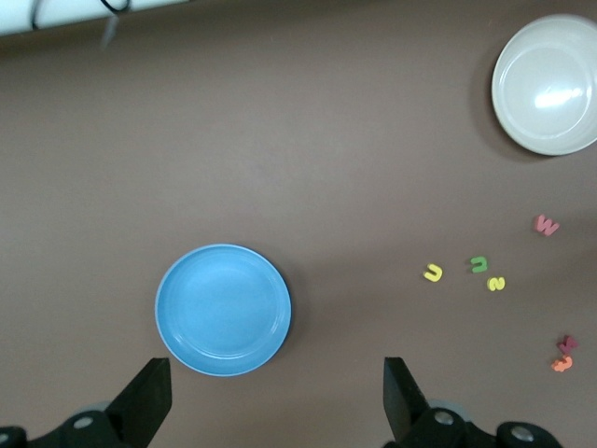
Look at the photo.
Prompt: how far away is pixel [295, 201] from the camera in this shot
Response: The distance between the lens and pixel [295, 201] is 546 millimetres.

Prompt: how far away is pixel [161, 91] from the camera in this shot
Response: The distance between the lens and pixel [161, 91] is 529 millimetres.

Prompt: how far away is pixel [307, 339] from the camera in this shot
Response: The distance between the lens and pixel [307, 339] is 559 millimetres.

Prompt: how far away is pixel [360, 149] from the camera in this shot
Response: The distance between the lens and pixel [360, 149] is 544 millimetres.

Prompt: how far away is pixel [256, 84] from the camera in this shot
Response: The distance between the lens and pixel [256, 84] is 533 millimetres.

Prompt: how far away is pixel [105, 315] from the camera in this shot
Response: The distance between the lens and pixel [105, 315] is 546 millimetres.

